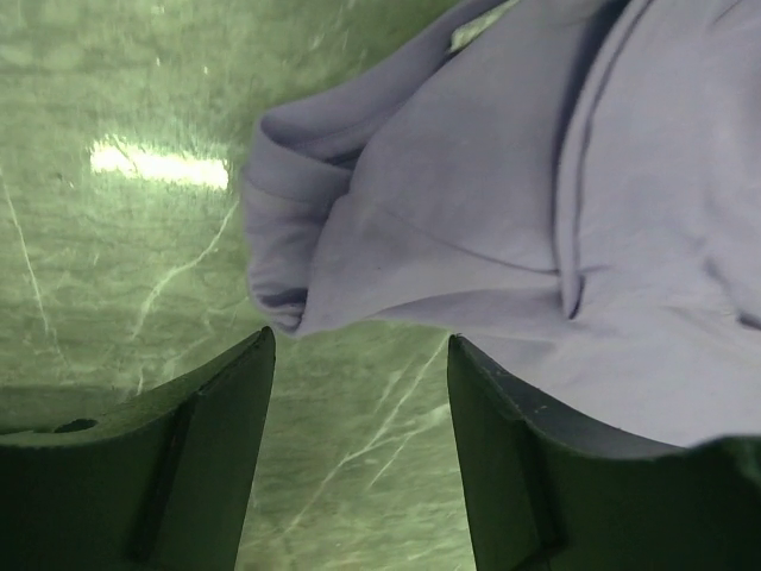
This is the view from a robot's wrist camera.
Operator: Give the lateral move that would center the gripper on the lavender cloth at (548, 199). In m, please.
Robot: right 0.079 m
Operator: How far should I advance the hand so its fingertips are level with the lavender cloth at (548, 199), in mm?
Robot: 79 mm
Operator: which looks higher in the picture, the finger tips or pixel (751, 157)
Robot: pixel (751, 157)
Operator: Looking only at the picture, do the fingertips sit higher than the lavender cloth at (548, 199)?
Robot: no
